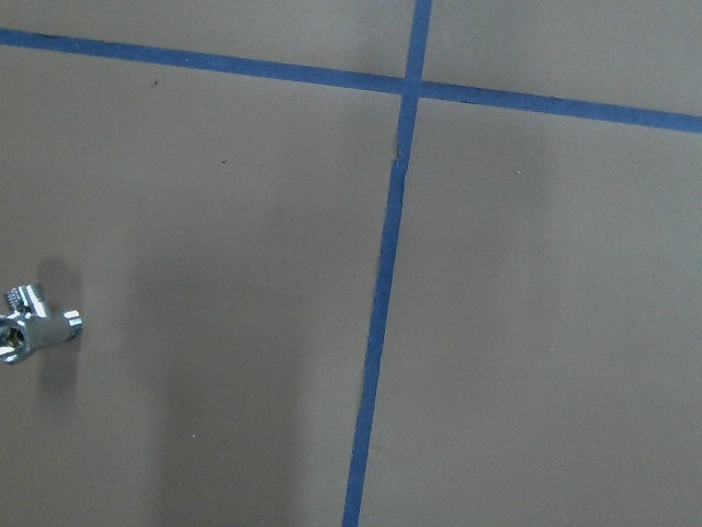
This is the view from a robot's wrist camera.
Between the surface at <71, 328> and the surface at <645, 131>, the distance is 372 mm.
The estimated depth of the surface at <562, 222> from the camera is 312 mm.
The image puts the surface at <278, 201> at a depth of 316 mm.
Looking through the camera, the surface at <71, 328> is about 312 mm away.
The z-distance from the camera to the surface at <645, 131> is 309 mm.
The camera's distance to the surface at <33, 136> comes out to 319 mm.
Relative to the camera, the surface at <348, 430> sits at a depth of 319 mm.
